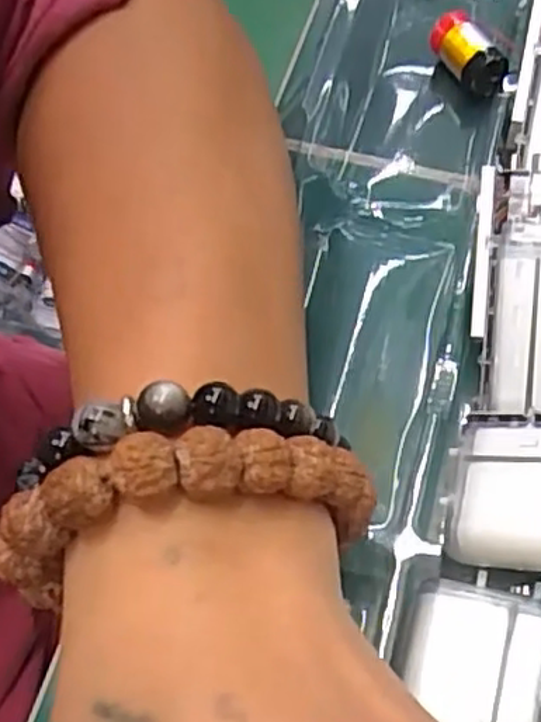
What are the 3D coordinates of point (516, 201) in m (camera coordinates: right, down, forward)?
(0.070, -0.045, 0.231)

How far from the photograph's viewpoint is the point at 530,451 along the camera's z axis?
0.204m

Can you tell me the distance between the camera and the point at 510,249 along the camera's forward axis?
228 mm

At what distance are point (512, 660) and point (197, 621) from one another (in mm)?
100

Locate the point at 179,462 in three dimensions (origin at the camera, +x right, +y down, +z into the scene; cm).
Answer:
(-1.5, 1.8, 15.1)

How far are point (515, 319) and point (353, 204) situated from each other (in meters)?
0.081

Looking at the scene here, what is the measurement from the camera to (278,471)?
6.12 inches

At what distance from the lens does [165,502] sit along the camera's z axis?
0.508 ft

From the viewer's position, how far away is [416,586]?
21.2cm

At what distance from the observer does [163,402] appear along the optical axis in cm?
16.0

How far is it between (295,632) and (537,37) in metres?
0.214

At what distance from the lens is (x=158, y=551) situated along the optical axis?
0.150m

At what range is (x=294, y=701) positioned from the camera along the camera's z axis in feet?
0.435

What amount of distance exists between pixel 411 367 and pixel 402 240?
44mm

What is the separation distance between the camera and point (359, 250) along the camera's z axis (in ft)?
0.950

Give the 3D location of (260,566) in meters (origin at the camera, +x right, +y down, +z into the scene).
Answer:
(-0.001, 0.038, 0.153)

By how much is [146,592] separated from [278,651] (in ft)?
0.082

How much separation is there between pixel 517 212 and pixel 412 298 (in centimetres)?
5.8
